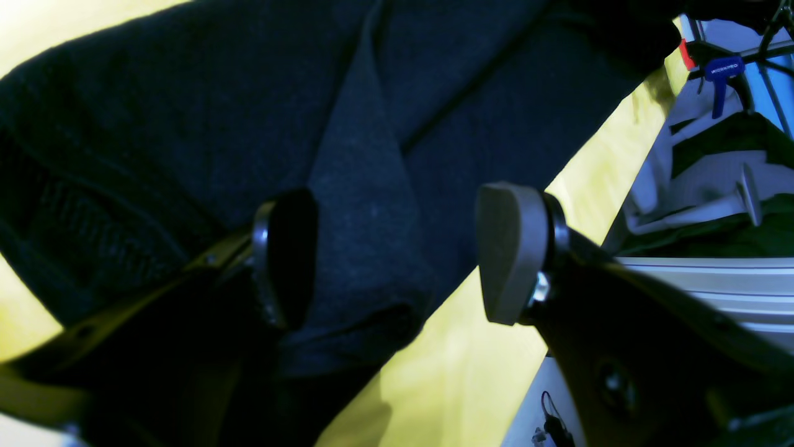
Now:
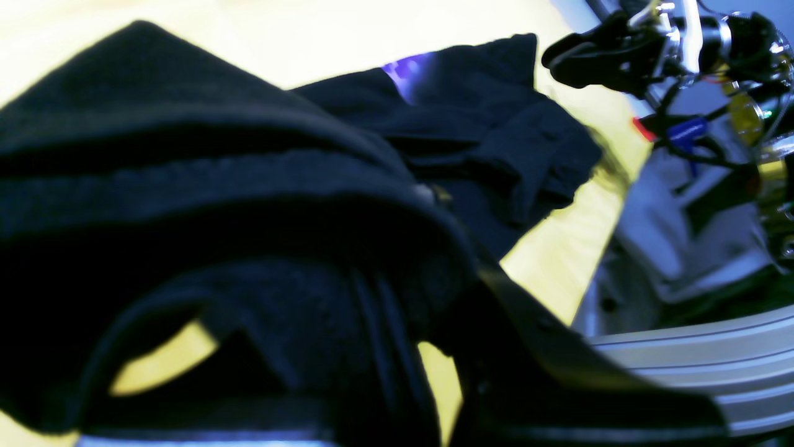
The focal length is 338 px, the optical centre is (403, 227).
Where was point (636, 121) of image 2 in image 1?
[686, 45]
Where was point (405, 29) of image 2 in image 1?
out of view
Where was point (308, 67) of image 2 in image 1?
out of view
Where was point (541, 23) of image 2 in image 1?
out of view
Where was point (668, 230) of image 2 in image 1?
[656, 166]
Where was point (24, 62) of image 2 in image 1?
out of view
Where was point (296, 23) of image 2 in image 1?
out of view
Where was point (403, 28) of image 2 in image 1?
out of view
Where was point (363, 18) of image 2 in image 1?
out of view
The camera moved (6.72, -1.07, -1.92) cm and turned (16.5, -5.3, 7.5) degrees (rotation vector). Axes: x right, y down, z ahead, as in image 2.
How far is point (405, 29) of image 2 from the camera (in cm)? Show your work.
In image 1: out of view, so can't triangulate
Depth ~ 32.5 cm
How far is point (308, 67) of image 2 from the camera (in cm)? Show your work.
In image 1: out of view, so can't triangulate
Depth ~ 25.0 cm
